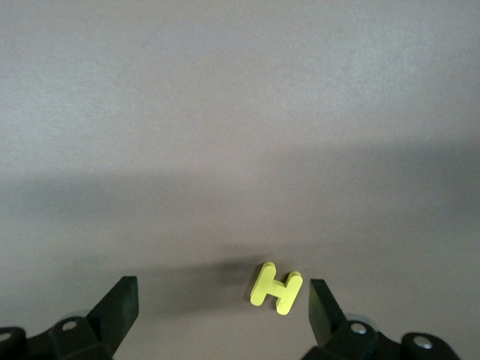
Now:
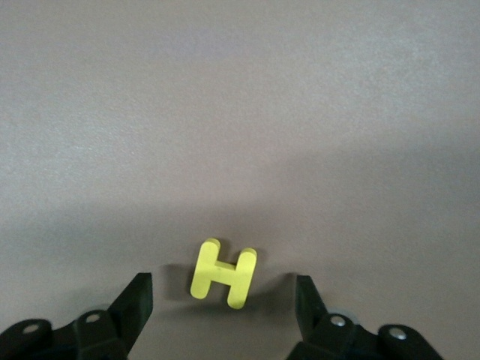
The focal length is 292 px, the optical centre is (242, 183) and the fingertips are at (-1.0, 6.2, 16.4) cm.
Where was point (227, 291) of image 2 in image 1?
[275, 301]
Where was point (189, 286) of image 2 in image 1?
[249, 295]
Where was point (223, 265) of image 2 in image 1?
[277, 283]
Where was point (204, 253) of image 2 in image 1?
[265, 273]
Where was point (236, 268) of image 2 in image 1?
[287, 286]
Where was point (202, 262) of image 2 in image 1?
[263, 279]
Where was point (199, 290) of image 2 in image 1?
[257, 299]
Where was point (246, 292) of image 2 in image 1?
[291, 303]
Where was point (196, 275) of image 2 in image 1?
[256, 288]
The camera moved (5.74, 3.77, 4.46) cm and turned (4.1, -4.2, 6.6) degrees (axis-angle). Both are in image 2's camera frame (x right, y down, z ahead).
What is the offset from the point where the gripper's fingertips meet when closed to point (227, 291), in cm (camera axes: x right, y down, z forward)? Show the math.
In image 1: (275, 301)
Lens distortion: small
Corrected for the turn = (275, 301) rotated by (-4.1, 4.2, -6.6) degrees = (314, 322)
Shift in x = 314 - 227 = 87 px
Pixels from centre = 314 - 242 = 72 px
Depth = (focal length * move right - pixels from centre * move ahead) / shift = (292 * 5.74 - 72 * 4.46) / 87 = (1676.08 - 321.12) / 87 = 1354.96 / 87 = 15.6 cm
Right of the camera = (x - centre x) * depth / focal length = (227 - 242) * 15.6 / 292 = -0.8 cm
Down from the camera = (y - centre y) * depth / focal length = (291 - 183) * 15.6 / 292 = 5.8 cm
From the fingertips = (right, down, depth) - fingertips = (-0.8, 5.8, 15.6) - (-1.0, 6.2, 16.4) = (0.2, -0.4, -0.8) cm
Between the fingers? yes
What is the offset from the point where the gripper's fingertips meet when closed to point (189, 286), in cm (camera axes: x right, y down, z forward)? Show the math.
In image 1: (249, 295)
Lens distortion: small
Corrected for the turn = (249, 295) rotated by (-4.1, 4.2, -6.6) degrees = (286, 318)
Shift in x = 286 - 189 = 97 px
Pixels from centre = 286 - 242 = 44 px
Depth = (focal length * move right - pixels from centre * move ahead) / shift = (292 * 5.74 - 44 * 4.46) / 97 = (1676.08 - 196.24) / 97 = 1479.84 / 97 = 15.3 cm
Right of the camera = (x - centre x) * depth / focal length = (189 - 242) * 15.3 / 292 = -2.8 cm
Down from the camera = (y - centre y) * depth / focal length = (286 - 183) * 15.3 / 292 = 5.4 cm
From the fingertips = (right, down, depth) - fingertips = (-2.8, 5.4, 15.3) - (-1.0, 6.2, 16.4) = (-1.8, -0.8, -1.1) cm
Between the fingers? yes
